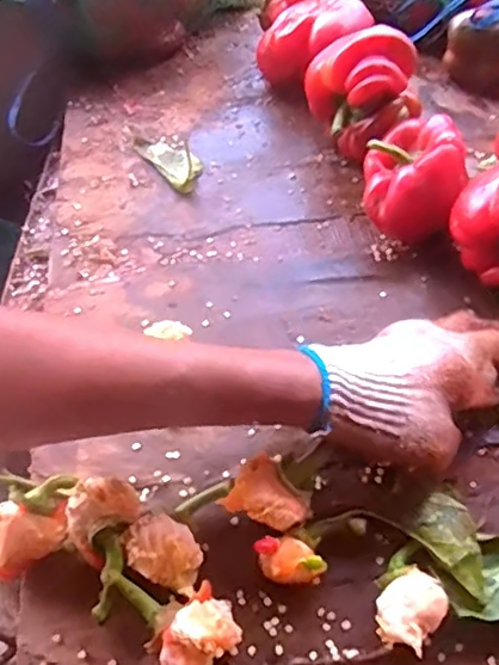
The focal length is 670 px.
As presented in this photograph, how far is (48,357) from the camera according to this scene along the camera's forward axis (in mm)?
321

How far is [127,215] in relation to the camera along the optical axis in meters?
0.549

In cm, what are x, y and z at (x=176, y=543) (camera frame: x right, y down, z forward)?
(-4.0, 11.7, 37.0)

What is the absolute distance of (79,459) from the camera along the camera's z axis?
0.437m

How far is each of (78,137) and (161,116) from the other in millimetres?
78

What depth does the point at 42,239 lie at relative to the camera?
0.584m

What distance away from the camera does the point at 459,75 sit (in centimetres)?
62.3

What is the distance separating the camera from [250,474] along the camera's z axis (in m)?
0.383

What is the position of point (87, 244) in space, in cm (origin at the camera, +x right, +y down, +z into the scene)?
(-12.7, -7.0, 53.4)

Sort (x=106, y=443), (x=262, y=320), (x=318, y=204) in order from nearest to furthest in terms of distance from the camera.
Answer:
(x=106, y=443) → (x=262, y=320) → (x=318, y=204)

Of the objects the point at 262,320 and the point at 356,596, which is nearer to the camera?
the point at 356,596

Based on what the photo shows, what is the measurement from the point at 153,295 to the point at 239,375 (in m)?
0.173

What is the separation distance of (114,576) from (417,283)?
29.9cm

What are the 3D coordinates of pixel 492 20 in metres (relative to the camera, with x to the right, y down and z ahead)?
(0.212, -0.272, 0.584)

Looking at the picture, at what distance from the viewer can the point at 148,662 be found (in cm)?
37.3

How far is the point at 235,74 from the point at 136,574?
48.4cm

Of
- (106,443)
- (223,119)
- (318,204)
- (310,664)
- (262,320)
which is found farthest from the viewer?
(223,119)

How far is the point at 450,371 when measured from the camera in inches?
15.11

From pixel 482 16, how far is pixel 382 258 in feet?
0.826

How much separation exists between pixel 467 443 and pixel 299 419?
0.138 metres

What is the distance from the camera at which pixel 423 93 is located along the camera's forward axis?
63.7 centimetres

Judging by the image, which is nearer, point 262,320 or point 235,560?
point 235,560

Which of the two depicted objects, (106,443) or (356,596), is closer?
(356,596)
